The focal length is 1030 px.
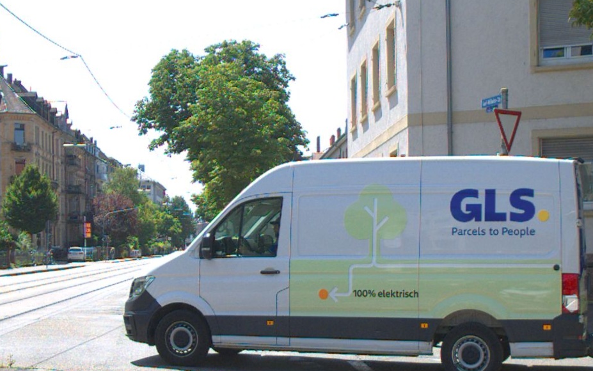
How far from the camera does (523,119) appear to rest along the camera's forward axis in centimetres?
2290

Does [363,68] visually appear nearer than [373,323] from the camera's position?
No

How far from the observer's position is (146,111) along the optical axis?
60.8m

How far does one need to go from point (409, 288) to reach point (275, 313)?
5.53 feet

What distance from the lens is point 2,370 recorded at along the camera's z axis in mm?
11778

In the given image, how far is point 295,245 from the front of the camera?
41.8ft

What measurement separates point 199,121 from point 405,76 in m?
30.3

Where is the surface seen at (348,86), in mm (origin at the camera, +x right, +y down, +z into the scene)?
(1743, -3179, 35370)

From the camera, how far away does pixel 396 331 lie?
12220 millimetres

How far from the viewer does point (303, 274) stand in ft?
41.3

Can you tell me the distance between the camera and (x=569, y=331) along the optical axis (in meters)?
11.7

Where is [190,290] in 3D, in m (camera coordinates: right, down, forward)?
(-1.34, 1.26, 13.02)

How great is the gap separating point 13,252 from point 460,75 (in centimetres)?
5687

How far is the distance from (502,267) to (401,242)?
3.94ft

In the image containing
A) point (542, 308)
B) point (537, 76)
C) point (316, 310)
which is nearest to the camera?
point (542, 308)

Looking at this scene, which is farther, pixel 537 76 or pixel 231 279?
pixel 537 76

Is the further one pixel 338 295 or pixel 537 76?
pixel 537 76

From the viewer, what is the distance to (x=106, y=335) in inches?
695

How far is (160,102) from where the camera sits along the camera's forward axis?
198ft

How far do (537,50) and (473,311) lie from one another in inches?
478

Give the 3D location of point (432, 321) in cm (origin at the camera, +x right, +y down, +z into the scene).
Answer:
(159, 151, 1207)

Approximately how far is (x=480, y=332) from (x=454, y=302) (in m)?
0.44

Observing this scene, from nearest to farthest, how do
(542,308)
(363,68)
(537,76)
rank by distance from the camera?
(542,308) → (537,76) → (363,68)
